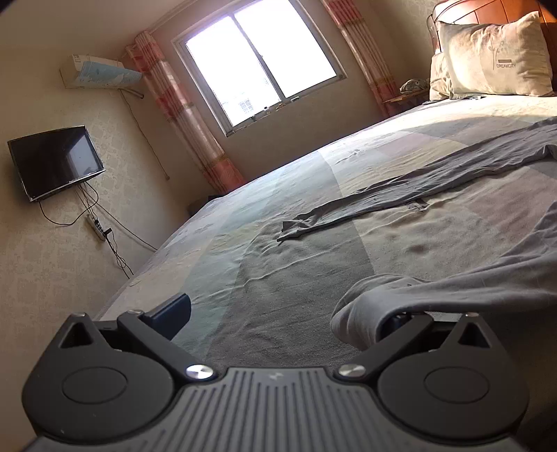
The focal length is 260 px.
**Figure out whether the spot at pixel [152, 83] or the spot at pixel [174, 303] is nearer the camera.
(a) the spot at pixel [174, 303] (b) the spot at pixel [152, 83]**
a

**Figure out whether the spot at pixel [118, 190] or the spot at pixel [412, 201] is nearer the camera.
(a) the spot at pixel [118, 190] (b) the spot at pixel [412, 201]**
b

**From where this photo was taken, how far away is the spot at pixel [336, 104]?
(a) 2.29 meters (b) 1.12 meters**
a

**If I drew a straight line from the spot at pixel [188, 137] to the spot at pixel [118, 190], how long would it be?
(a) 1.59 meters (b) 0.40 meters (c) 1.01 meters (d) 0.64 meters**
c

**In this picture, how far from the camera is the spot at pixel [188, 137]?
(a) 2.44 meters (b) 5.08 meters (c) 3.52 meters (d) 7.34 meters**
a

